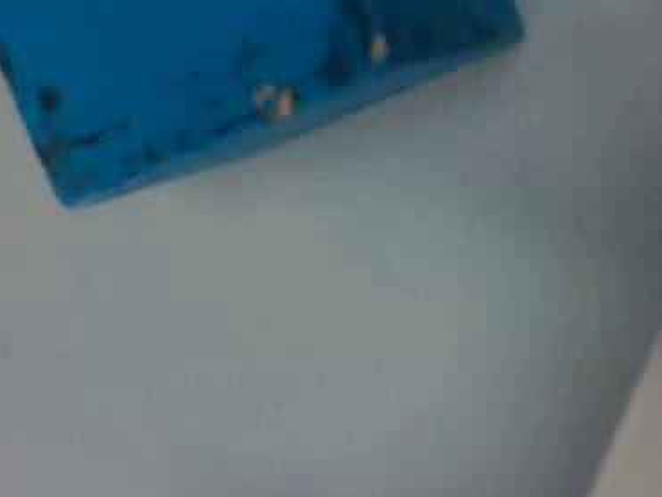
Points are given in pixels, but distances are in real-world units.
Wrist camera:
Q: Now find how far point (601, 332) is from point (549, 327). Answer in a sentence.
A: The segment joining point (549, 327) and point (601, 332) has a length of 0.008 m.
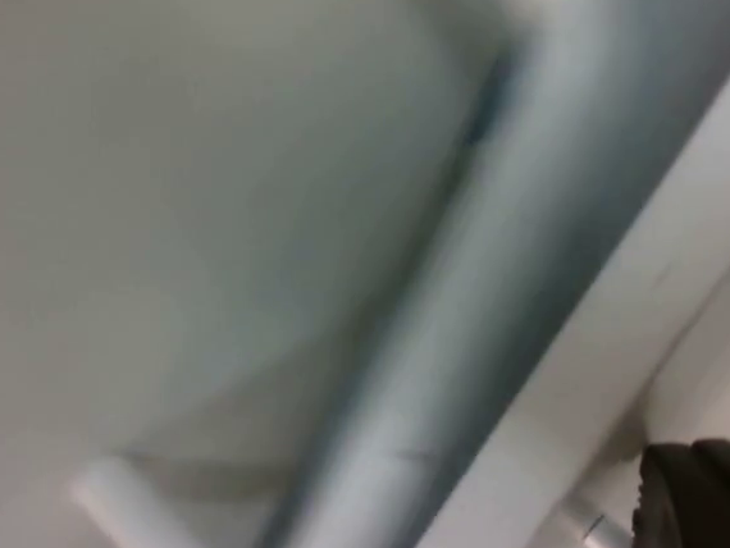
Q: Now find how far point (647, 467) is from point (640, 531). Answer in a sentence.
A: The segment joining point (640, 531) and point (647, 467) has a length of 0.011 m.
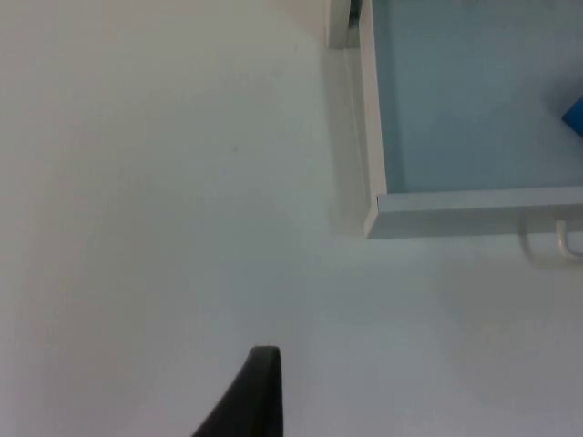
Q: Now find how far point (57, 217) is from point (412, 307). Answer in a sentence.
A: The segment joining point (412, 307) and point (57, 217) has a length of 0.267 m.
